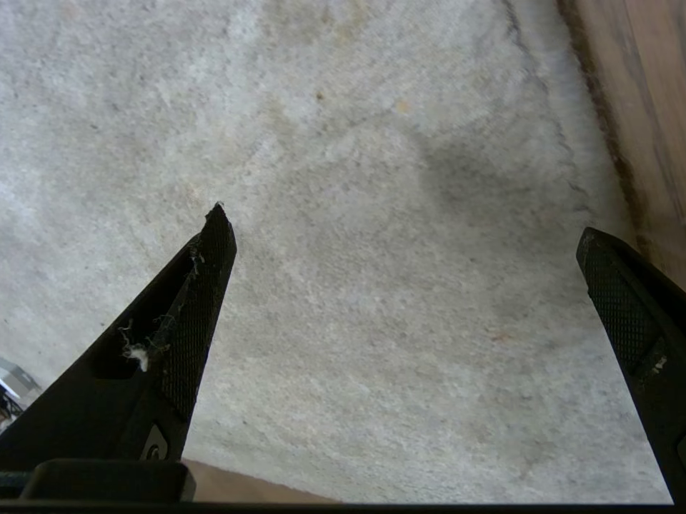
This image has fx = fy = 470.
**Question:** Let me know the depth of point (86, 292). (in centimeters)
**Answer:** 42.9cm.

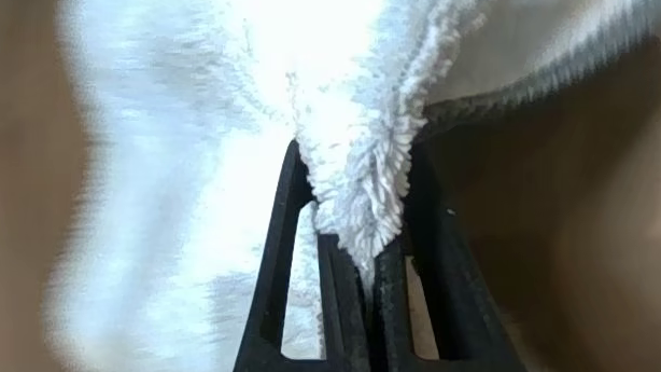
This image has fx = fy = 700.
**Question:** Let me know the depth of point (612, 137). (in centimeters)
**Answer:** 15.4cm.

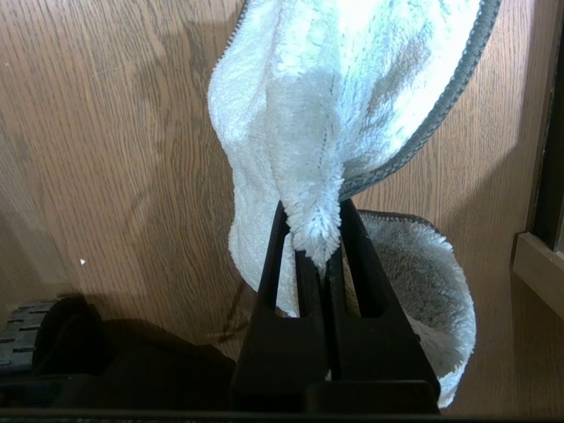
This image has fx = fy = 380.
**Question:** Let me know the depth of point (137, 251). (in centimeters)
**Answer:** 51.1cm.

